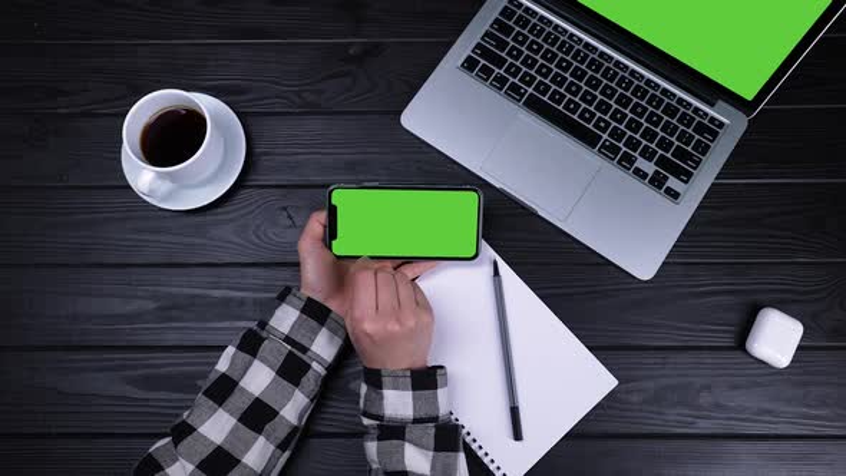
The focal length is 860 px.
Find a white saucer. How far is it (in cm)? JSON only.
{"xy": [217, 178], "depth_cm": 84.7}
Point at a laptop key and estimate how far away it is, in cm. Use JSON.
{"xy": [562, 121], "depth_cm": 85.4}
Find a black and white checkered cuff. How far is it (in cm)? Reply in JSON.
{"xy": [405, 396], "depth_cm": 80.3}
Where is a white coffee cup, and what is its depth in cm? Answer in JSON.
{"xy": [184, 169], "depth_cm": 78.2}
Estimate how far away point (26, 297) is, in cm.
87.5
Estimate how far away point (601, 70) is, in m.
0.853
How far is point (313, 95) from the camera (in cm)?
89.6
